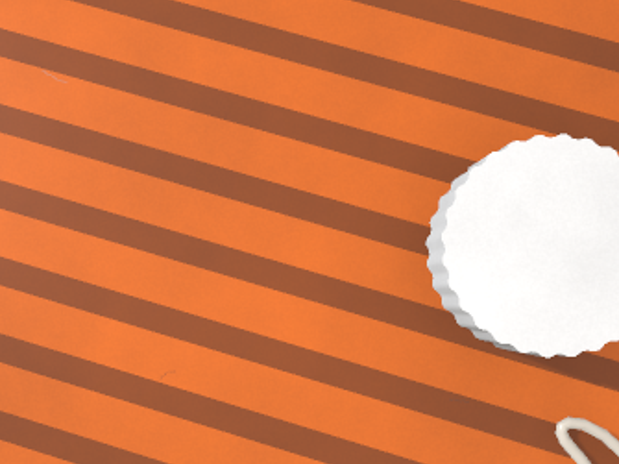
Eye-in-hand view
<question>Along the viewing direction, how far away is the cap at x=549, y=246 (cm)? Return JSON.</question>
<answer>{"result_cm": 19.6}</answer>
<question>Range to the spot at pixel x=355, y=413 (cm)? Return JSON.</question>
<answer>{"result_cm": 20.6}</answer>
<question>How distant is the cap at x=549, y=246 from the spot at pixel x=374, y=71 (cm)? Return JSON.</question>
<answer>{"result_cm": 6.8}</answer>
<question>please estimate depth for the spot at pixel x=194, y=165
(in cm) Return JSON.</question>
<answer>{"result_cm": 21.0}</answer>
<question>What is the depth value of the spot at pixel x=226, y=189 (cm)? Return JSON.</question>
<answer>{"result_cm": 21.0}</answer>
